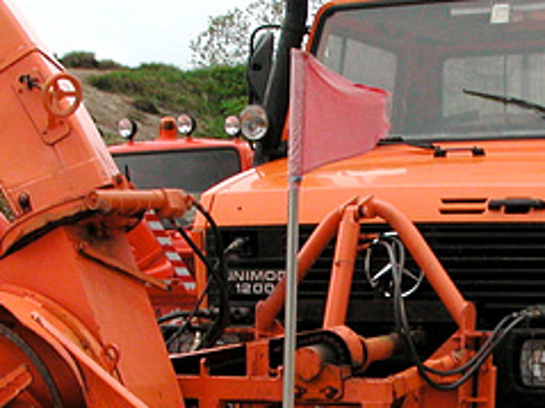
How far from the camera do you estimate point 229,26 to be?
1661 inches

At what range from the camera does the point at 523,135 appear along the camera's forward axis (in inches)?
285

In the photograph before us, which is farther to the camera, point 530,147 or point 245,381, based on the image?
point 530,147

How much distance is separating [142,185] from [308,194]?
5.91 m

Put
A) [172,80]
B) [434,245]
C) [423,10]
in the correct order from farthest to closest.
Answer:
[172,80] > [423,10] > [434,245]

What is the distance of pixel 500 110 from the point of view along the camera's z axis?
7375 mm

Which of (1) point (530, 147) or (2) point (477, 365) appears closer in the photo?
(2) point (477, 365)

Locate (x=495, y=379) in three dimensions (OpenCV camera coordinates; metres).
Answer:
(0.86, 0.68, 6.11)

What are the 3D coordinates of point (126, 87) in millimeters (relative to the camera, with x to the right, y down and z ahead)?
(-3274, -2612, 36677)

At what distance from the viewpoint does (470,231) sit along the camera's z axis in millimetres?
6400

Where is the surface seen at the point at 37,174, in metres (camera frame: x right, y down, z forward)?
(-0.81, -0.10, 5.62)

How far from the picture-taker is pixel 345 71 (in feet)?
25.9

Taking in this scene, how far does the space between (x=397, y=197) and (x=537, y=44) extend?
143 centimetres

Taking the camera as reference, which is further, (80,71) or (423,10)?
(80,71)

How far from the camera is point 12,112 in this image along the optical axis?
5680 mm

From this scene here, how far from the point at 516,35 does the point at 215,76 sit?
107 feet

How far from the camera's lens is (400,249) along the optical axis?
619cm

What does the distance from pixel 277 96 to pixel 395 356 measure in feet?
7.06

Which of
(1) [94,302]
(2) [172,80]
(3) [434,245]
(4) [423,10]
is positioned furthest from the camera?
(2) [172,80]

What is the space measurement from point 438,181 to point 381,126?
2.88 ft

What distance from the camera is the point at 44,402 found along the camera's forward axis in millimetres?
5321

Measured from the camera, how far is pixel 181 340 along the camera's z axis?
6.99 metres

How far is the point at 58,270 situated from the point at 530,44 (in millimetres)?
3022
